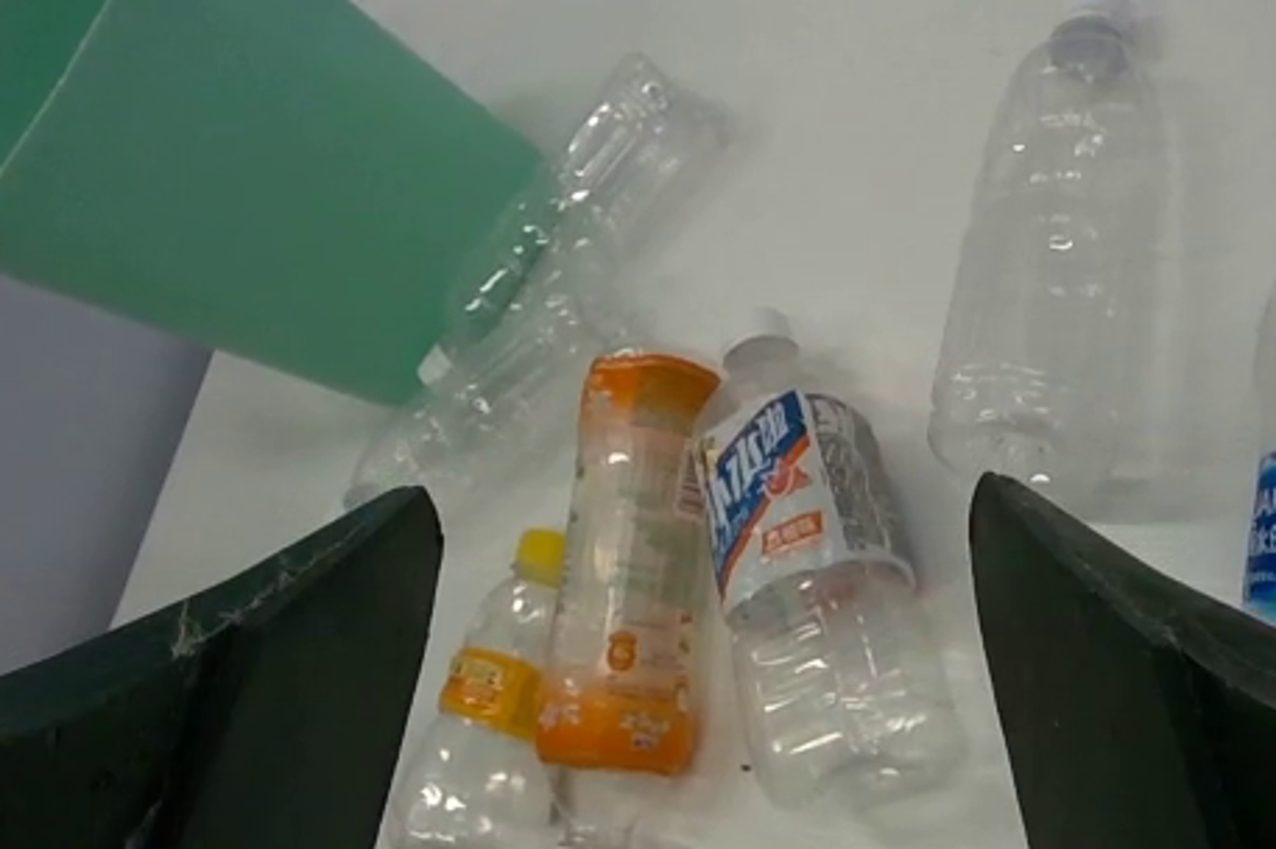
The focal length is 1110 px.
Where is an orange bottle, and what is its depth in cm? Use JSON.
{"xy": [621, 668], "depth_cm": 42.1}
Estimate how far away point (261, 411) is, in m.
0.771
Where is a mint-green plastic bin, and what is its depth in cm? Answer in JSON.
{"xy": [174, 135], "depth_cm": 48.3}
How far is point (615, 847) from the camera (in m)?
0.453
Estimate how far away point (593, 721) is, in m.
0.415
